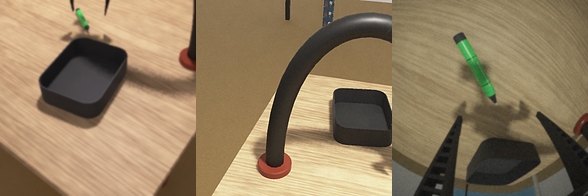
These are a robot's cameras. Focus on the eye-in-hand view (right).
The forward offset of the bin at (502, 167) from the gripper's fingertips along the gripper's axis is 5.8 cm.
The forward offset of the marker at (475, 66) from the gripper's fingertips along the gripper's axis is 5.3 cm.
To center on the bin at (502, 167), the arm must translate right.
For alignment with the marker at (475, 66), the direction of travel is left.
